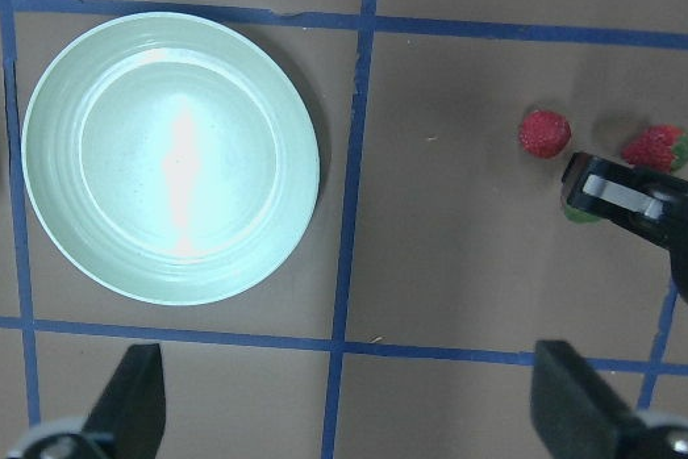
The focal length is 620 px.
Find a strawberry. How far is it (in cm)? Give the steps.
Position in the image: (545, 130)
Edges: (522, 122), (565, 144)
Span in pixels = √((565 − 522)² + (144 − 122)²) = 48 px
Physical span ≈ 3.0 cm
Distance from the camera = focal length × physical span ÷ span in pixels = 620 × 3.0 ÷ 48 = 38.8 cm
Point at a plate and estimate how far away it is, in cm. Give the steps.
Position in the image: (170, 147)
Edges: (23, 158), (317, 158)
Span in pixels = 317 − 23 = 294 px
Physical span ≈ 19.4 cm
Distance from the camera = focal length × physical span ÷ span in pixels = 620 × 19.4 ÷ 294 = 40.9 cm
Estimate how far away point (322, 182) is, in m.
0.426
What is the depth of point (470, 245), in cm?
43.6
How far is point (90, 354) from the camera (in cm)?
47.2
